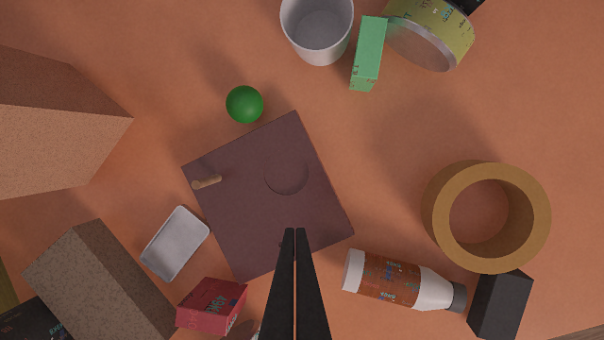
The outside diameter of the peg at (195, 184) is 1 cm.
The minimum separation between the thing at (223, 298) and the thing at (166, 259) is 3 cm.
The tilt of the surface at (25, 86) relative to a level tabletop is 90°.
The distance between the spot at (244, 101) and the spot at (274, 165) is 7 cm.
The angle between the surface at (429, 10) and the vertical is 81°.
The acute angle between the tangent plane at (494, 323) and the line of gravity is 90°.
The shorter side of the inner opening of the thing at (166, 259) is 5 cm.
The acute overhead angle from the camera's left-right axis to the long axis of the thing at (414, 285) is 13°.
